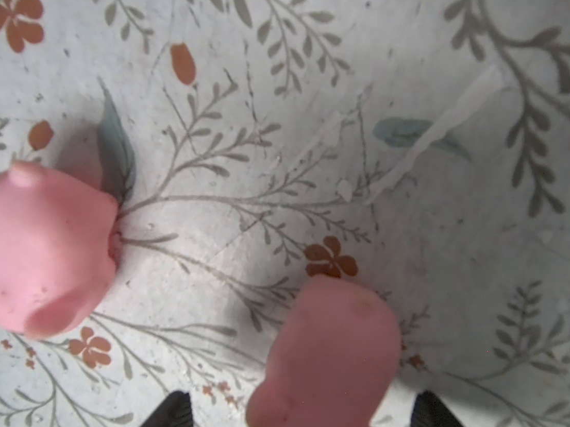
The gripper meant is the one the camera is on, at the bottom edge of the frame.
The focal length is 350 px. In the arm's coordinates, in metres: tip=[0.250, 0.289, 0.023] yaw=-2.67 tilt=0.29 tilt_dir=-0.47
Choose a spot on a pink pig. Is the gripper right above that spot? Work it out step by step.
Pink pig: pixel (332, 363)
Spot straight below the gripper: (299, 410)
Error right in the picture ≈ 0.010 m
Error up in the picture ≈ 0.022 m
Picture right, in the arm's axes = (cos(yaw), sin(yaw)) = (cos(-2.67), sin(-2.67)) = (-0.891, -0.454)
Picture up, in the arm's axes = (-sin(yaw), cos(yaw)) = (0.454, -0.891)
Move = error right × picture right + error up × picture up = 0.010 × (-0.891, -0.454) + 0.022 × (0.454, -0.891) = (0.001, -0.024) m
Target = tip + move = (0.250, 0.289) + (0.001, -0.024) = (0.251, 0.265) m
Distance to move = √(0.001² + (-0.024)²) = 0.024 m
Lined up (within 0.02 m)? 0.024 ≥ 0.02, so no
